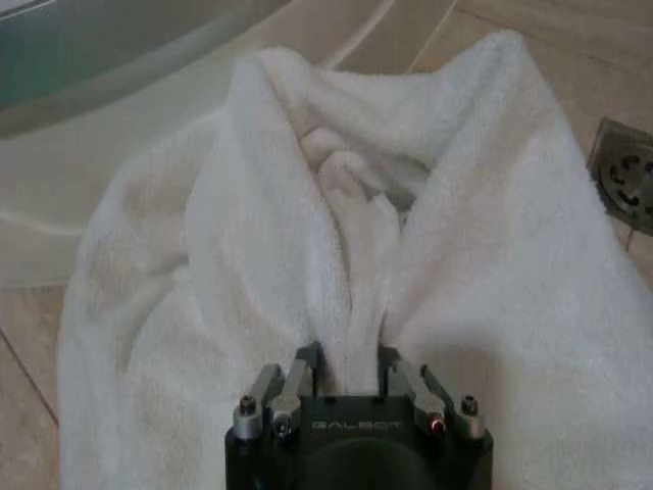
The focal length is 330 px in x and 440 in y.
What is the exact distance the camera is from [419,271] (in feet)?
0.698

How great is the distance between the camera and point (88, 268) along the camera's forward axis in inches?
10.60

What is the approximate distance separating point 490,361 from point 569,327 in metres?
0.048

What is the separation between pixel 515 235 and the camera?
0.686 ft

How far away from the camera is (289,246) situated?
23.1 centimetres

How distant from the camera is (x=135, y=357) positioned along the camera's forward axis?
0.245m

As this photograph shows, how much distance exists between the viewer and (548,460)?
18.9 centimetres

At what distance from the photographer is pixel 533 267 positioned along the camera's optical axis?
8.17 inches

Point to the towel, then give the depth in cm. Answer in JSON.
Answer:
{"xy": [307, 235], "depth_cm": 22.1}

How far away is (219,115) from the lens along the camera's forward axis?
282mm

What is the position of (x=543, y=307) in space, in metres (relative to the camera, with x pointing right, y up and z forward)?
(0.134, -0.027, 0.206)

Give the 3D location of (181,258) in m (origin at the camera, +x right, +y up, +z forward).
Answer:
(-0.130, -0.006, 0.291)

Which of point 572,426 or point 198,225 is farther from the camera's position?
point 198,225

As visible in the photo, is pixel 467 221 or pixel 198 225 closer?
pixel 467 221

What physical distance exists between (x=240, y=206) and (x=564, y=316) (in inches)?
9.06

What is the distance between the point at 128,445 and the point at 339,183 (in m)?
0.206

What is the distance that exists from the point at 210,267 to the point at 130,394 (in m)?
0.087
